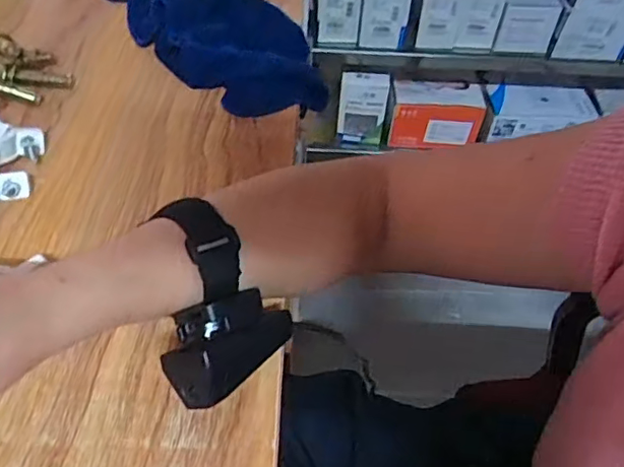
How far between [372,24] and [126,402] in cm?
74.4

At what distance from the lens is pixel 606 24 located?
897mm

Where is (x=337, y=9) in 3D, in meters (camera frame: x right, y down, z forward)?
(0.040, -0.343, 0.880)

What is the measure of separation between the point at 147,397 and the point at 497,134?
34.90 inches

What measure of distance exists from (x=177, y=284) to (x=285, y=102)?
0.268 metres

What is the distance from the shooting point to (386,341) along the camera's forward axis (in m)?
0.996

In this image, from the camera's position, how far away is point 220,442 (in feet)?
0.976

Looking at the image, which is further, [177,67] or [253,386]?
[177,67]

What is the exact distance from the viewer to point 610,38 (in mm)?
914

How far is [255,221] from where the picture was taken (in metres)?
0.304

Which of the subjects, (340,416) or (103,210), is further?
(340,416)

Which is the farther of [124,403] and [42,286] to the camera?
[124,403]

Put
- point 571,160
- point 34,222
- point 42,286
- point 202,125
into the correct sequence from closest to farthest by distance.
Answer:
point 42,286
point 571,160
point 34,222
point 202,125

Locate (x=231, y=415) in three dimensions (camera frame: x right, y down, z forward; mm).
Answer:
(-43, 98, 308)

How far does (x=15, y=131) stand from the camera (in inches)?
16.26

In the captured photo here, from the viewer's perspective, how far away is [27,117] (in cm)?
44.9

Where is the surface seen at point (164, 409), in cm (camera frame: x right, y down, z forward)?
(-7.9, 9.4, 30.8)

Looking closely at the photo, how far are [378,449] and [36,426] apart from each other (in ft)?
1.238

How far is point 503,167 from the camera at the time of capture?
31.2 cm

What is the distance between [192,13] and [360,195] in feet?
0.876

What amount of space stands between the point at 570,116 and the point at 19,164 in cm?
92.8

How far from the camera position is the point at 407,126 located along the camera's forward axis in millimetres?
1068

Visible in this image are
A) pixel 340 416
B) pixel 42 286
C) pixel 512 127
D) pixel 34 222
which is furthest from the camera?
pixel 512 127
